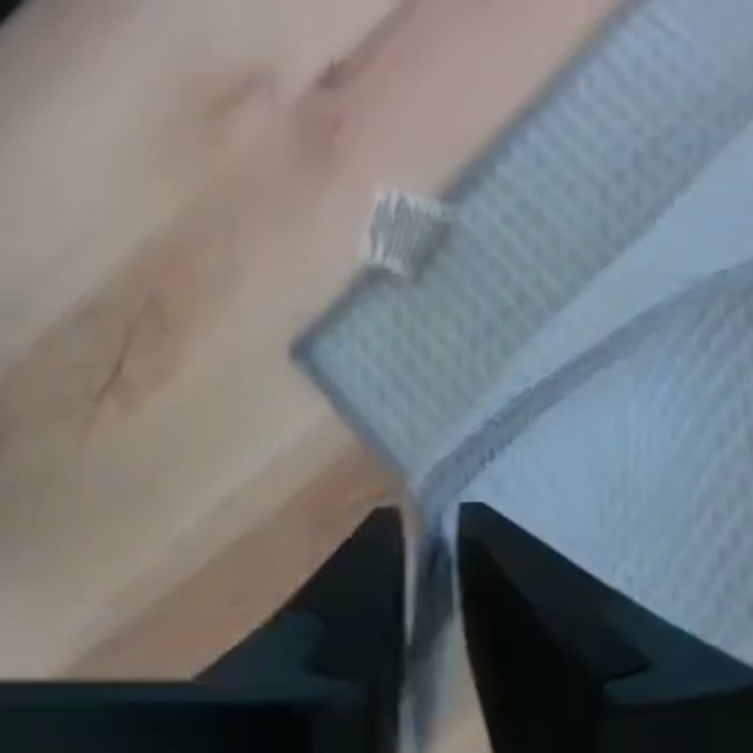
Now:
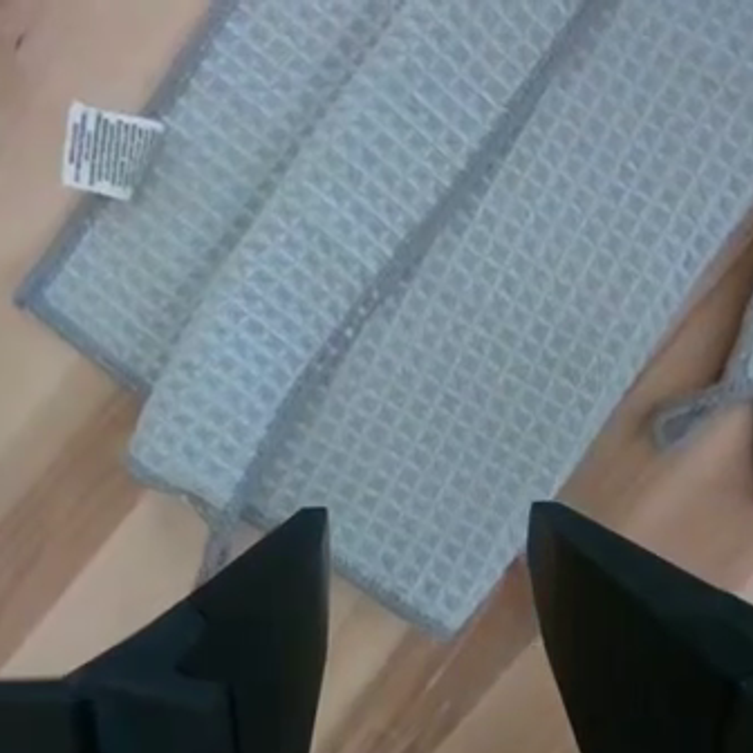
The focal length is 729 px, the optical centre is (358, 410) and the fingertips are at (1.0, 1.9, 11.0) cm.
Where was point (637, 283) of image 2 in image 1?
out of view
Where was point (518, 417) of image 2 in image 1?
out of view
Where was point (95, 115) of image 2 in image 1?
[397, 195]
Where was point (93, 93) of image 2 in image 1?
[393, 178]
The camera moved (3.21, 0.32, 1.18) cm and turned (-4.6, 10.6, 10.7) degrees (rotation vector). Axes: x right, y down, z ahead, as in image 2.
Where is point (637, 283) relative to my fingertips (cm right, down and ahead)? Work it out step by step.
Match in image 1: out of view, so can't triangulate
Depth ≈ 22.8 cm
Right of the camera = (x − centre x) × depth ÷ focal length = (637 − 358) × 22.8 ÷ 729 = 8.7 cm
Down from the camera = (y − centre y) × depth ÷ focal length = (283 − 410) × 22.8 ÷ 729 = -4.0 cm
Offset = (right, down, depth) − fingertips = (8.7, -4.0, 22.8) − (1.0, 1.9, 11.0) = (7.7, -5.9, 11.8) cm
Between the fingers? no
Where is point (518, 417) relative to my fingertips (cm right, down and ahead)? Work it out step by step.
Match in image 1: out of view, so can't triangulate
Depth ≈ 23.3 cm
Right of the camera = (x − centre x) × depth ÷ focal length = (518 − 358) × 23.3 ÷ 729 = 5.1 cm
Down from the camera = (y − centre y) × depth ÷ focal length = (417 − 410) × 23.3 ÷ 729 = 0.2 cm
Offset = (right, down, depth) − fingertips = (5.1, 0.2, 23.3) − (1.0, 1.9, 11.0) = (4.1, -1.7, 12.3) cm
Between the fingers? no
